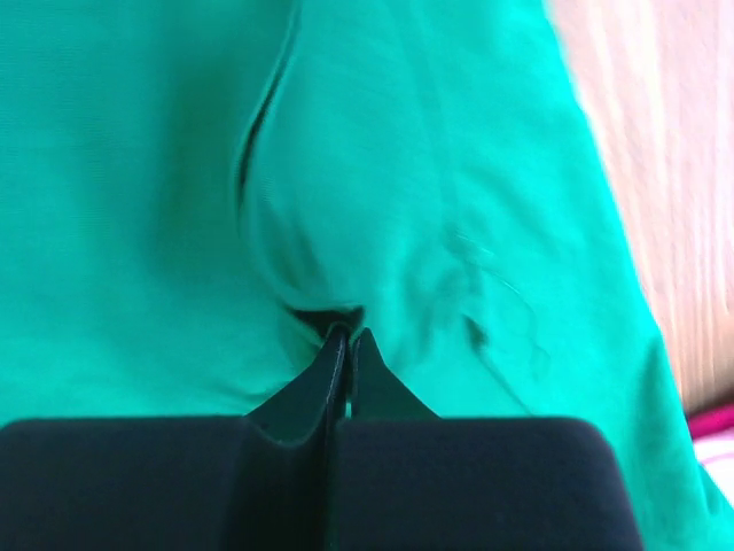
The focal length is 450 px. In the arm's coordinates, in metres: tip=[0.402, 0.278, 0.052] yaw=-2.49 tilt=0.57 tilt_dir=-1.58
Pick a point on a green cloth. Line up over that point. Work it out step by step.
Green cloth: at (424, 188)
Going straight down, the gripper lands at: (328, 302)
Error right in the picture ~ 0.038 m
Error up in the picture ~ 0.040 m
Picture right, in the arm's axes = (cos(yaw), sin(yaw)) = (cos(-2.49), sin(-2.49)) = (-0.795, -0.606)
Picture up, in the arm's axes = (-sin(yaw), cos(yaw)) = (0.606, -0.795)
Move = error right * picture right + error up * picture up = 0.038 * (-0.795, -0.606) + 0.040 * (0.606, -0.795) = (-0.006, -0.055) m
Goal = tip + move = (0.402, 0.278) + (-0.006, -0.055) = (0.396, 0.223) m
Distance to move = sqrt((-0.006)**2 + (-0.055)**2) = 0.055 m
Lined up before the move (within 0.02 m)? 0.055 >= 0.02, so no
